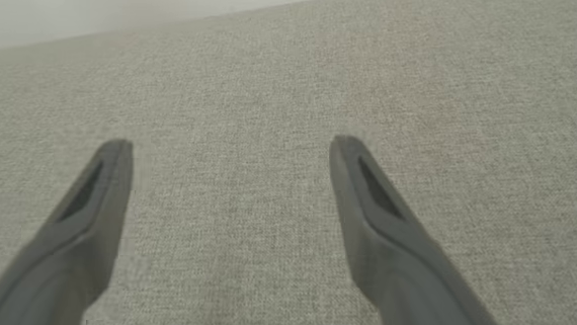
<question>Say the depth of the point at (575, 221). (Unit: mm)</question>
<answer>175 mm.</answer>
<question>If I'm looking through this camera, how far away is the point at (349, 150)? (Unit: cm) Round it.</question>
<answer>10 cm.</answer>
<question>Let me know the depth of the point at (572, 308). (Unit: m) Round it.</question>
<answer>0.16 m.</answer>
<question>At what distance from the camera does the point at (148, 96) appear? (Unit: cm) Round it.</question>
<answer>27 cm.</answer>
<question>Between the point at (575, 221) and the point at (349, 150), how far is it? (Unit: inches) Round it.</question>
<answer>4 in.</answer>
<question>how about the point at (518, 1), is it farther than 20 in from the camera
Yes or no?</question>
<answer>No.</answer>
